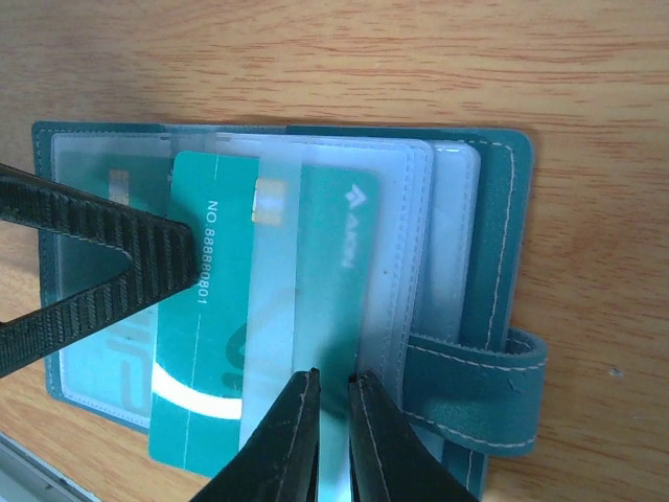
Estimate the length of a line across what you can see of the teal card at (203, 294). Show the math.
Real size: about 9.0 cm
Opposite edges: (191, 471), (213, 155)
Size in the image = sqrt((213 - 191)^2 + (471 - 155)^2) = 317 px
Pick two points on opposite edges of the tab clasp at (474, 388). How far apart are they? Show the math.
Real size: about 2.7 cm
Opposite edges: (403, 381), (541, 396)
Size in the image = sqrt((541 - 403)^2 + (396 - 381)^2) = 139 px
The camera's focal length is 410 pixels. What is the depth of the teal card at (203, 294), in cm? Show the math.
Distance from the camera = focal length * real size / size in the image = 410 * 9.0 / 317 = 11.6 cm
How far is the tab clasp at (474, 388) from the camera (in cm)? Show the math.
Distance from the camera = focal length * real size / size in the image = 410 * 2.7 / 139 = 8.0 cm
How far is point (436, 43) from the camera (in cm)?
9.0
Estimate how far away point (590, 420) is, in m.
0.085
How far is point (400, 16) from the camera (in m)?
0.092
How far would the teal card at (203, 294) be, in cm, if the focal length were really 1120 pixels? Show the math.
Distance from the camera = focal length * real size / size in the image = 1120 * 9.0 / 317 = 31.8 cm
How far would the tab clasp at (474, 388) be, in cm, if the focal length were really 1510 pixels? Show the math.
Distance from the camera = focal length * real size / size in the image = 1510 * 2.7 / 139 = 29.3 cm
